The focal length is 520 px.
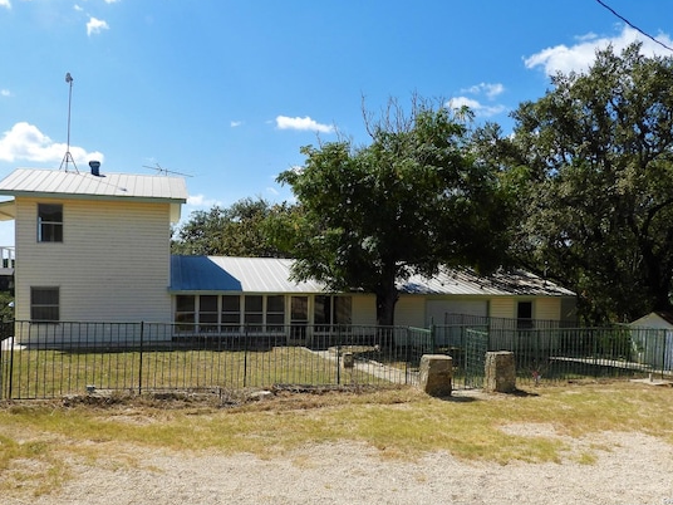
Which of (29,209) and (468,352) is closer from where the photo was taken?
(468,352)

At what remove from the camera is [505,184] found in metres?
18.6

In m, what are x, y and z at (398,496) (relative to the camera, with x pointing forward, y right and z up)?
(5.73, 0.68, -2.68)

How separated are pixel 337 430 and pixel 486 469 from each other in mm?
2398

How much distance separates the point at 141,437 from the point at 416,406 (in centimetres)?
510

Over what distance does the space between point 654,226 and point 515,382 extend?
1803cm

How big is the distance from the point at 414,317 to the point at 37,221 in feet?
51.8

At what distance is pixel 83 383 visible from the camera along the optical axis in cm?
1135

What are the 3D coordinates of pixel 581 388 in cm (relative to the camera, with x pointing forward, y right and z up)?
(1286, 593, -330)

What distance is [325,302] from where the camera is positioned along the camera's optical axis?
22.9 metres

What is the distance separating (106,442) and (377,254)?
1214 cm

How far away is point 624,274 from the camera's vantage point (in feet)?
79.0

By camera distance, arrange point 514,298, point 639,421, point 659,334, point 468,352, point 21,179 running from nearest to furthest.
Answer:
1. point 639,421
2. point 468,352
3. point 659,334
4. point 21,179
5. point 514,298

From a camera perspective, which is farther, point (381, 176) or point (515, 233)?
point (515, 233)

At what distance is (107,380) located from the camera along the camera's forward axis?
1182 cm

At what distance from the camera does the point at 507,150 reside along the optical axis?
25.6m

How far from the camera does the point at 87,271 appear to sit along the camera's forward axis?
764 inches

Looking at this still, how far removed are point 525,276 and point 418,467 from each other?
21951mm

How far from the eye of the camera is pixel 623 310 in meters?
23.6

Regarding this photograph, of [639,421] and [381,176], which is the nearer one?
[639,421]

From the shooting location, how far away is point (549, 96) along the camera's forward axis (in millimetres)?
24097

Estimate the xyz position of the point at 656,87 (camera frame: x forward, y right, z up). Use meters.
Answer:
(21.95, 13.07, 6.77)

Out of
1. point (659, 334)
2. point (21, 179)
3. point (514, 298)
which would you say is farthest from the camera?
point (514, 298)
